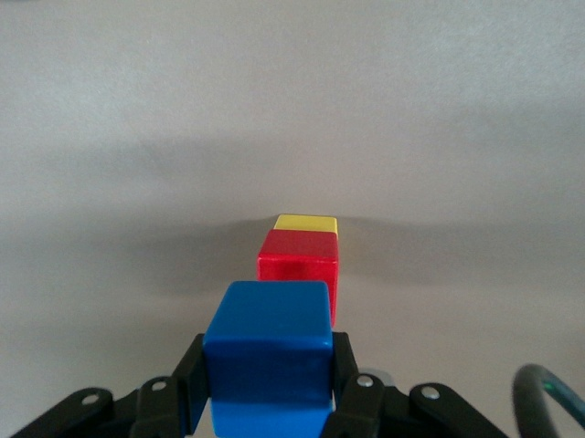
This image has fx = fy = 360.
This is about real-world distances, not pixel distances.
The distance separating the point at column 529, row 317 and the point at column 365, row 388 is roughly 27.8 cm.
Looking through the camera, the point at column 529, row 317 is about 31.3 cm away.
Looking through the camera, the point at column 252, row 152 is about 28.9 cm away.
